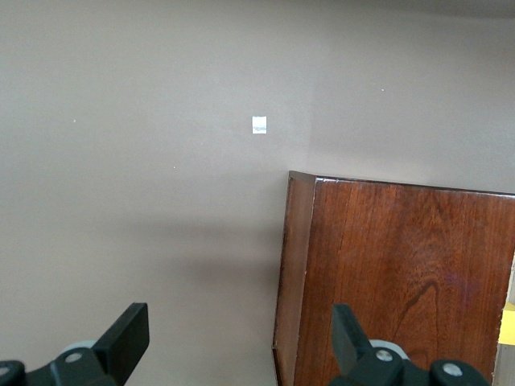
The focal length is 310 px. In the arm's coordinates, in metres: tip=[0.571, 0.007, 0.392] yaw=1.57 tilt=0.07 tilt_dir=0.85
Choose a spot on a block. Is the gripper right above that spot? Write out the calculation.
Block: pixel (417, 257)
Spot straight below the gripper: (243, 202)
Error right in the image ~ 0.206 m
Error up in the image ~ -0.041 m
Image right, in the arm's axes = (cos(yaw), sin(yaw)) = (cos(1.57), sin(1.57)) = (0.001, 1.000)
Image up, in the arm's axes = (-sin(yaw), cos(yaw)) = (-1.000, 0.001)
Move = error right * image right + error up * image up = 0.206 * (0.001, 1.000) + (-0.041) * (-1.000, 0.001) = (0.041, 0.206) m
Target = tip + move = (0.571, 0.007) + (0.041, 0.206) = (0.612, 0.213) m
Length of the move = sqrt(0.041**2 + 0.206**2) = 0.210 m
Lined up (within 0.02 m)? 0.210 >= 0.02, so no
